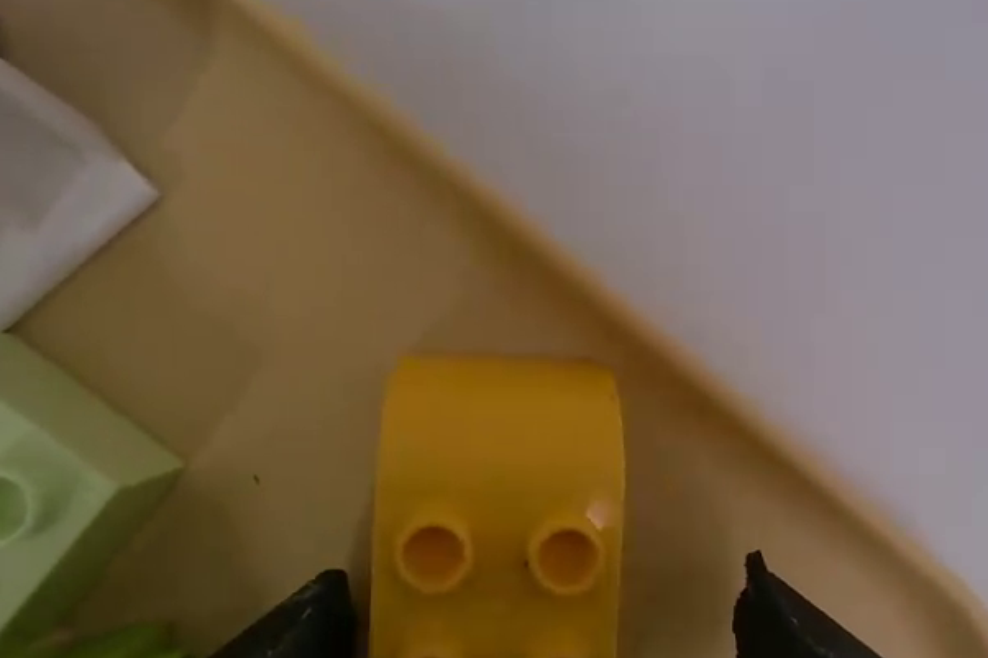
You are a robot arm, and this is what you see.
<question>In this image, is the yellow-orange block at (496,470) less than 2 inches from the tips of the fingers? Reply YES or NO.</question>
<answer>YES.</answer>
